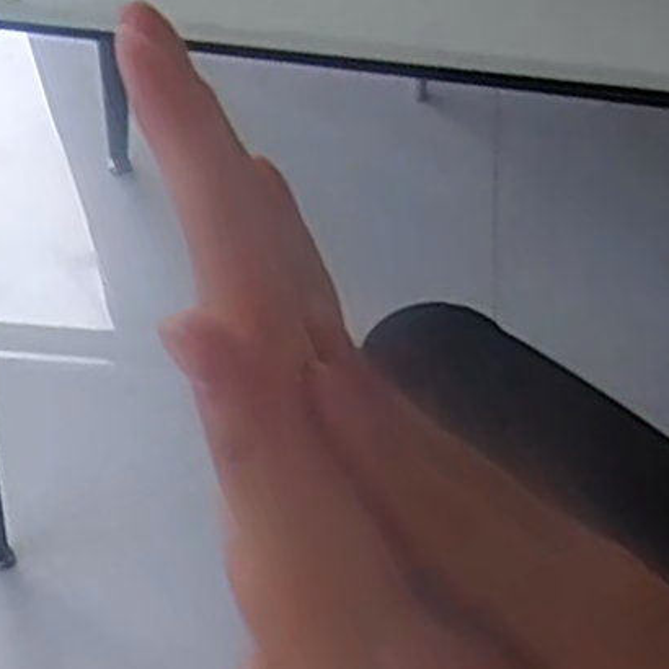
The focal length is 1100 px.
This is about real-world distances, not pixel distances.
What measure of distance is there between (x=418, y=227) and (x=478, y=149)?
0.19 metres

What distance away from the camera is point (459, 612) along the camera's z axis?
245 mm

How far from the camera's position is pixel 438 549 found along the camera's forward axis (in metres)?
0.25

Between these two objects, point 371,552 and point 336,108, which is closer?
point 371,552

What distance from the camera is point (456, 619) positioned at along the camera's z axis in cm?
24.4

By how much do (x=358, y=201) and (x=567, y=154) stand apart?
379 mm

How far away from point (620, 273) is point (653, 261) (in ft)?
0.19

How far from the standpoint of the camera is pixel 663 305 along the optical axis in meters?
1.70

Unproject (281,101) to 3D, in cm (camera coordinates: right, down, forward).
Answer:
(-8.3, -37.0, 178.8)

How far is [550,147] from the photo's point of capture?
62.92 inches

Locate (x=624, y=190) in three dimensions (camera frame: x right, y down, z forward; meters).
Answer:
(0.423, -0.210, 1.604)

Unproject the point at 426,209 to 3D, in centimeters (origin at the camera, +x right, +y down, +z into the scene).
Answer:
(15.0, -20.0, 178.2)

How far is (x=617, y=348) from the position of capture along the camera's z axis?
70.63 inches

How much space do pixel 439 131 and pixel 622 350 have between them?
469 mm

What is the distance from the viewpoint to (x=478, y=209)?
1729mm

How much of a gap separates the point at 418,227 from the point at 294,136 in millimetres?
250

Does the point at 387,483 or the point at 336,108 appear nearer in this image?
the point at 387,483

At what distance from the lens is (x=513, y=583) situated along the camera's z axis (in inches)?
9.88

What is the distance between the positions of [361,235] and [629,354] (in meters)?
0.49

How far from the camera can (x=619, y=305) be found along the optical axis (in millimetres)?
1737
